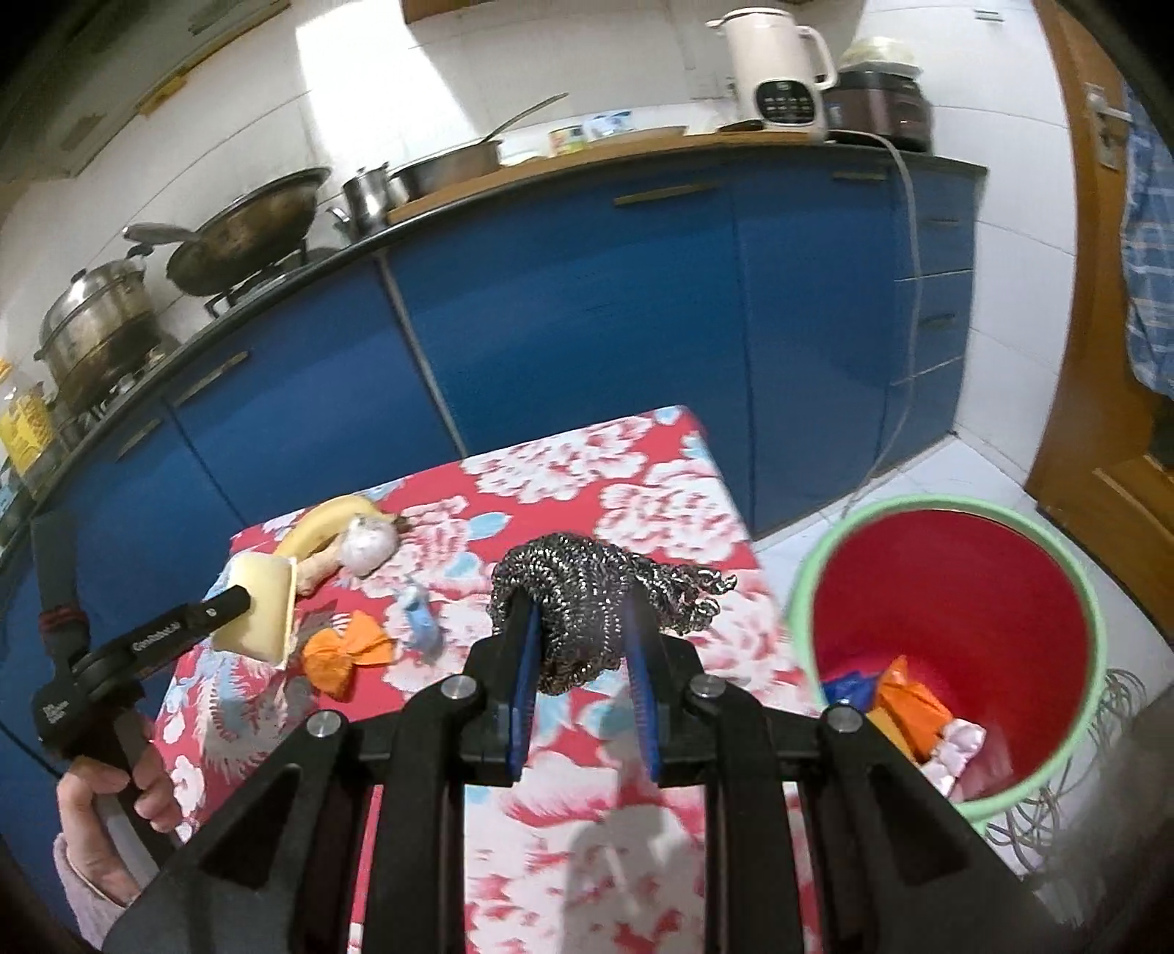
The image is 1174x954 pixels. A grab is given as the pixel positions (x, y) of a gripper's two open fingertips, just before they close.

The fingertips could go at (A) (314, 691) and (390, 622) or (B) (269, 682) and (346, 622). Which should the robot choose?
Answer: A

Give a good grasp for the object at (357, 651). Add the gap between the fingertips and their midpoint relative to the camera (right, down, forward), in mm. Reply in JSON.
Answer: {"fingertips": [[310, 700], [383, 609]], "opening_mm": 90, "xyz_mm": [-168, 119, 271]}

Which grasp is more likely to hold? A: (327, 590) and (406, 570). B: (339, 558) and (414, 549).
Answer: B

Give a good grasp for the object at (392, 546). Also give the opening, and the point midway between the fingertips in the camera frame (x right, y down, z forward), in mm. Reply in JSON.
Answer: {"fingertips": [[336, 586], [416, 528]], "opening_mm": 86, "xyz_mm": [-173, 59, 343]}

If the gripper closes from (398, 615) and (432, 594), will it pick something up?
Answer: Yes

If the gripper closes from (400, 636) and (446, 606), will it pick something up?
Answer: Yes

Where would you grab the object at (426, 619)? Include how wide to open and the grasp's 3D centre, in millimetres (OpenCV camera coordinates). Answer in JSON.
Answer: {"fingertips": [[400, 636], [447, 609]], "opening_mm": 39, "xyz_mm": [-109, 93, 282]}

